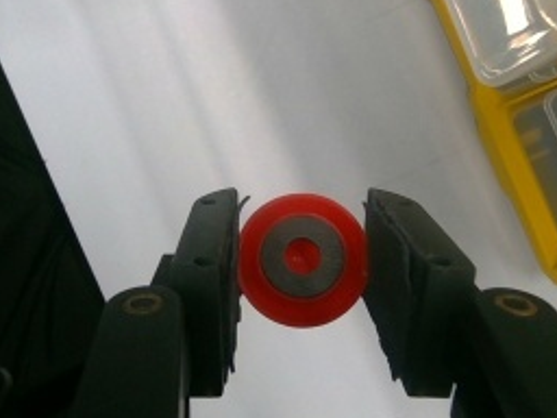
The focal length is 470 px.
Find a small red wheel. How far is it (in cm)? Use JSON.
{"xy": [301, 238], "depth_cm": 9.6}
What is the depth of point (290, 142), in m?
0.366
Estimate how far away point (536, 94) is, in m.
0.288
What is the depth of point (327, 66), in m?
0.363
